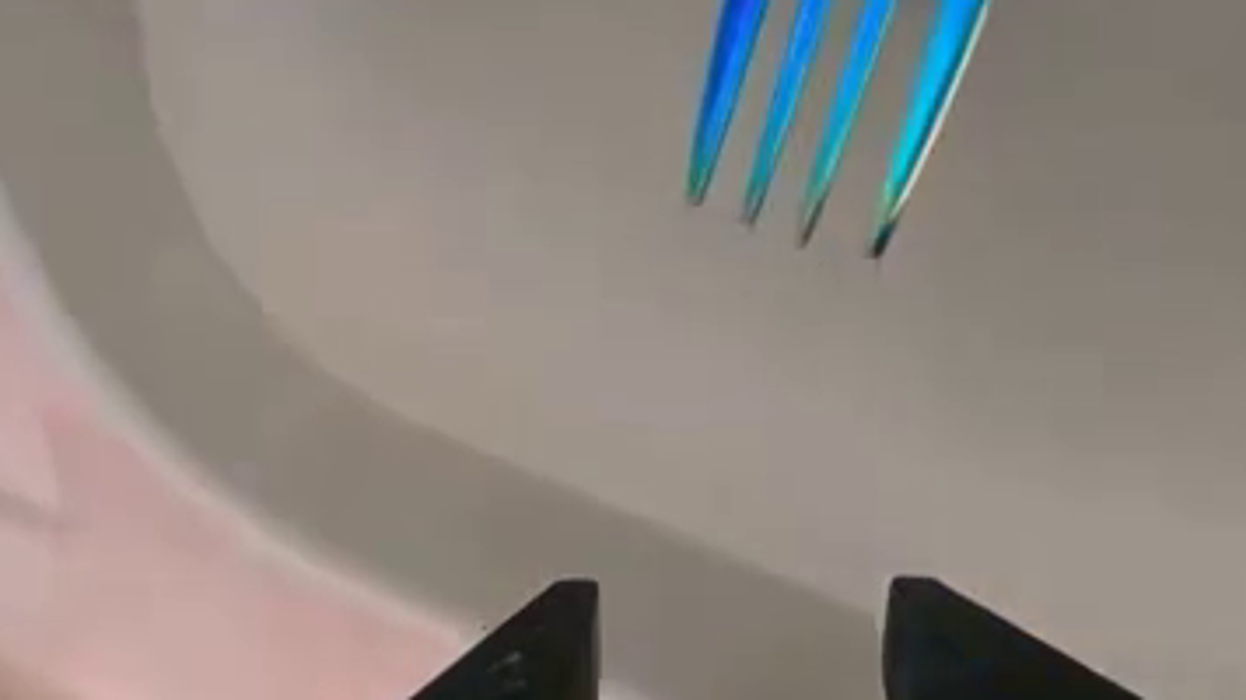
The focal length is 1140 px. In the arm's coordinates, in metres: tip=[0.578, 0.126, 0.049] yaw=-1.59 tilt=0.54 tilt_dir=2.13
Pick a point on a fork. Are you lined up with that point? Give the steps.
Fork: at (971, 1)
Spot straight below the gripper: (895, 412)
Error right in the picture ~ 0.003 m
Error up in the picture ~ 0.050 m
Picture right, in the arm's axes = (cos(yaw), sin(yaw)) = (cos(-1.59), sin(-1.59)) = (-0.019, -1.000)
Picture up, in the arm's axes = (-sin(yaw), cos(yaw)) = (1.000, -0.019)
Move = error right * picture right + error up * picture up = 0.003 * (-0.019, -1.000) + 0.050 * (1.000, -0.019) = (0.050, -0.004) m
Target = tip + move = (0.578, 0.126) + (0.050, -0.004) = (0.628, 0.122) m
Distance to move = sqrt(0.050**2 + (-0.004)**2) = 0.050 m
Lined up (within 0.02 m)? 0.050 >= 0.02, so no
